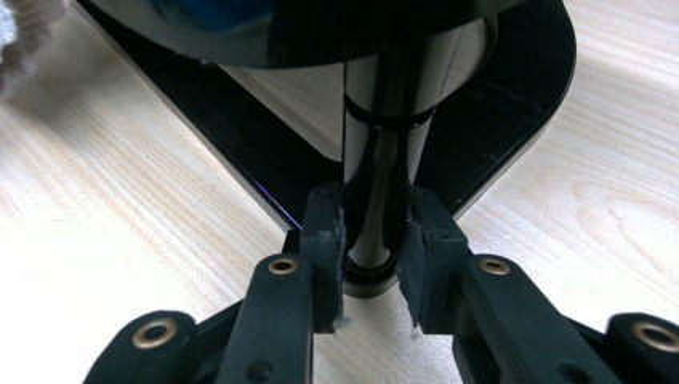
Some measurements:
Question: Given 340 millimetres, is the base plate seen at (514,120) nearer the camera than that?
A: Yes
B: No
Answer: A: Yes

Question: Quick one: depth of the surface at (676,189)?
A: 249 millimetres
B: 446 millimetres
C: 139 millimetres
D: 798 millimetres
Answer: C: 139 millimetres

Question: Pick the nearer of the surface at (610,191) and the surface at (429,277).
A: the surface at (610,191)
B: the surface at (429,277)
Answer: B: the surface at (429,277)

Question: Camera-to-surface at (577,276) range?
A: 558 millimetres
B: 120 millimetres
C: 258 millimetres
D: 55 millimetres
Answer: B: 120 millimetres

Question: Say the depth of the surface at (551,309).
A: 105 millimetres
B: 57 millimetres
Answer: B: 57 millimetres

